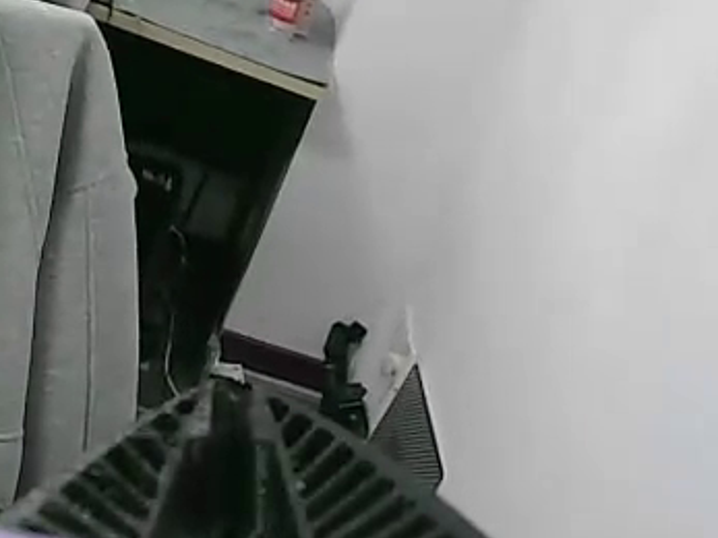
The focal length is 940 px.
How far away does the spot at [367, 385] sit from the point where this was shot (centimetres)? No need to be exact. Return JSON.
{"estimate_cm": 181}

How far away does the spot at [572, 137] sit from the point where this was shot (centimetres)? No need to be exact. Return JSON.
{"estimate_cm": 125}

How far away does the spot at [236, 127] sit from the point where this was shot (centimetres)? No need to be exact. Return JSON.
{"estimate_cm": 176}

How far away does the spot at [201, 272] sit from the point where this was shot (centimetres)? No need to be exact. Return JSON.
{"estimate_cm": 190}

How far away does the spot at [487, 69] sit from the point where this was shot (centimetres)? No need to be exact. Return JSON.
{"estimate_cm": 163}

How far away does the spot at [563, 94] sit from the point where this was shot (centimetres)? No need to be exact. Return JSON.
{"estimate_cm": 131}

